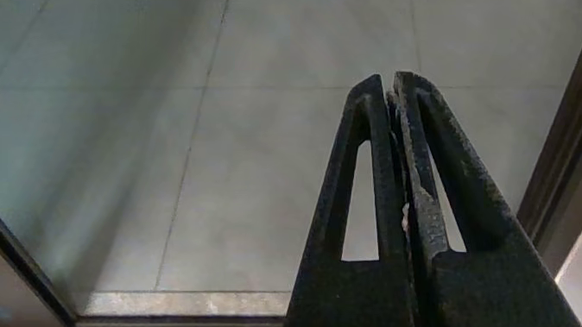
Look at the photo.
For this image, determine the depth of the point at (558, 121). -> That's 63.1 centimetres.
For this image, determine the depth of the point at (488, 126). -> That's 133.4 centimetres.
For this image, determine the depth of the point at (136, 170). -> That's 135.0 centimetres.
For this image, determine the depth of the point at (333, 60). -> That's 151.9 centimetres.
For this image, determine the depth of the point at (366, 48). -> That's 153.8 centimetres.
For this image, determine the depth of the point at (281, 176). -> That's 130.4 centimetres.
